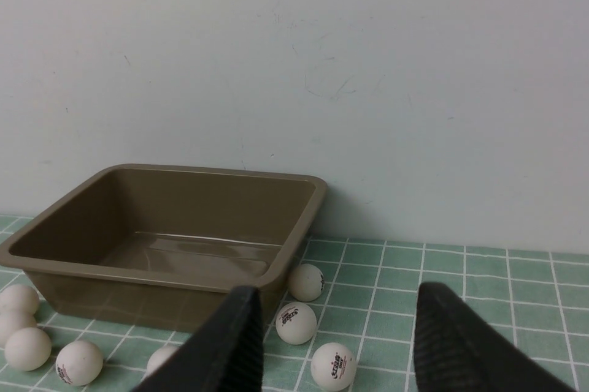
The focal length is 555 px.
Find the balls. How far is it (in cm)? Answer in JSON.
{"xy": [296, 322], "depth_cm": 53.3}
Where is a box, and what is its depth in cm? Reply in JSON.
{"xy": [130, 274], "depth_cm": 52.6}
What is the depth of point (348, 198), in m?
0.704
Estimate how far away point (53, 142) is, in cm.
77.2
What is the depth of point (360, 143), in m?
0.664
